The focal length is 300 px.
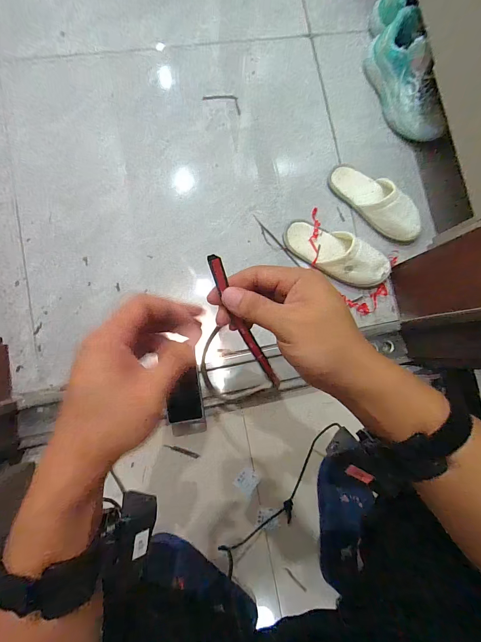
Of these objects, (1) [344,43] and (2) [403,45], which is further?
(1) [344,43]

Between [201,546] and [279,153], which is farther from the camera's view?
[279,153]

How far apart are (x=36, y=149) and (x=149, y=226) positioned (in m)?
0.334

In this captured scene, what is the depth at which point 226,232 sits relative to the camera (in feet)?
2.485

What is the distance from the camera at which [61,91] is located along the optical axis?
757 mm

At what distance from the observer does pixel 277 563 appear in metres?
0.715

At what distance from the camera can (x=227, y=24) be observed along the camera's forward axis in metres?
0.827

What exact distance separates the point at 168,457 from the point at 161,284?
1.349 ft

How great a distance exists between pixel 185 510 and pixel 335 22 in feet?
4.312

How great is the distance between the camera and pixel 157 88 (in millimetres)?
769

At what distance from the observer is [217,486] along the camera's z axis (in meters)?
0.719

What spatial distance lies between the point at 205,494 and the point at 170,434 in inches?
6.30

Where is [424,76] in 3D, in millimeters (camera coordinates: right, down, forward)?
(442, -587, 724)

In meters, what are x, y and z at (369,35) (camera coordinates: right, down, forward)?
(0.348, -0.771, 0.816)

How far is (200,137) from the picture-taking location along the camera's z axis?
76.8 cm

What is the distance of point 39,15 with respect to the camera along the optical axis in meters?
0.758

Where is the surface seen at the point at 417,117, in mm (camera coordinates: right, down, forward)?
(451, -515, 767)

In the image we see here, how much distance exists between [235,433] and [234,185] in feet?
2.029

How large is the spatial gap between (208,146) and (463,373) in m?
0.842

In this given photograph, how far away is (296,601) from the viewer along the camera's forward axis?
2.304ft
